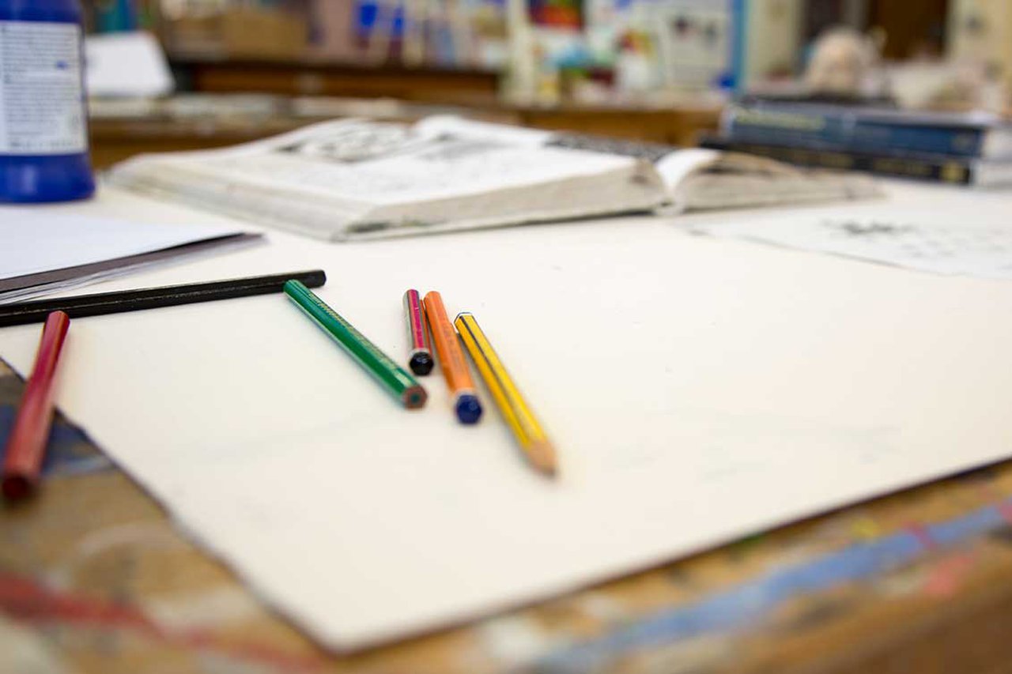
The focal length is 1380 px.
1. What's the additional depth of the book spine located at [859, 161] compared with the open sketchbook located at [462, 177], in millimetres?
about 250 millimetres
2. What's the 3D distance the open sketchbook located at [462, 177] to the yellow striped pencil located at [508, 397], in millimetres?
about 349 millimetres
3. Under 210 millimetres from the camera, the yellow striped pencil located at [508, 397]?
no
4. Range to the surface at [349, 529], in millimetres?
about 398 millimetres
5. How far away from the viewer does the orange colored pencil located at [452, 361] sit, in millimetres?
about 471 millimetres
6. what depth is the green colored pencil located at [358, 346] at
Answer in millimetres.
about 486 millimetres
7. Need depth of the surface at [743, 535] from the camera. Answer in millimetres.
about 400 millimetres
